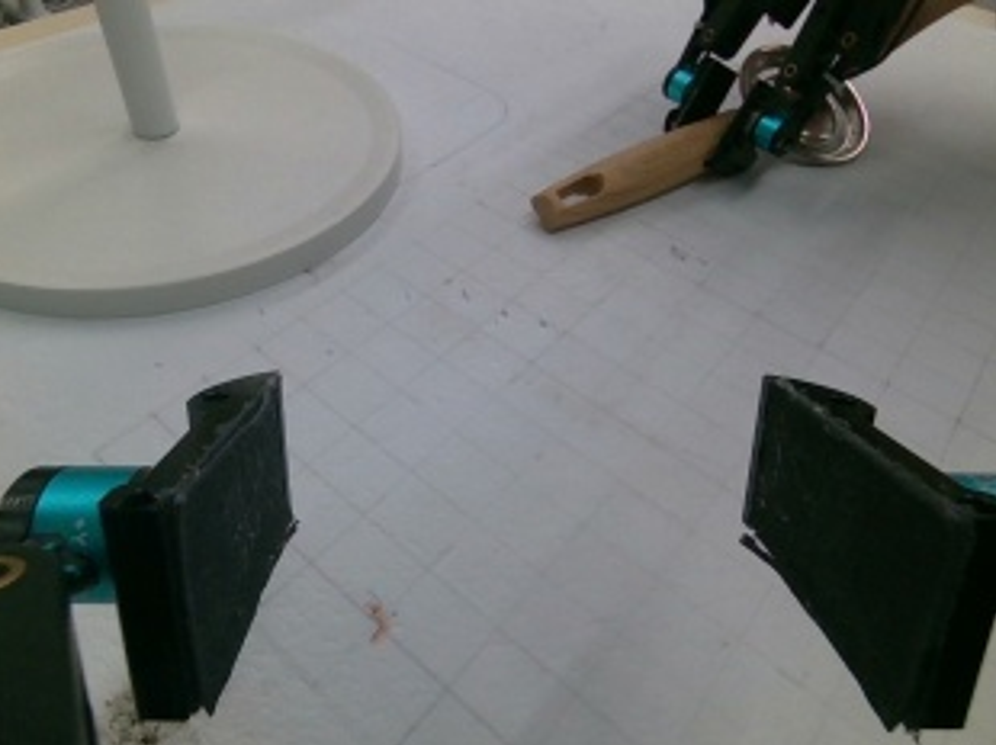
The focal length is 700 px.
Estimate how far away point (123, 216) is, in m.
0.257
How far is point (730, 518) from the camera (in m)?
0.200
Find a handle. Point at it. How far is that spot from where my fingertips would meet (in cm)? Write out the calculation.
Where the fingertips would meet: at (509, 431), depth ≈ 11.4 cm
Handle: at (637, 171), depth ≈ 28.9 cm
Forward = object depth - fingertip depth = 28.9 - 11.4 = 17.5 cm
Right of the fingertips ≈ 6.8 cm
Down from the fingertips ≈ -9.6 cm
Straight-line distance = √(forward² + right² + down²) = √(17.5² + 6.8² + (-9.6)²) = 21.1 cm
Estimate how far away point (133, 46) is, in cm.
26.4
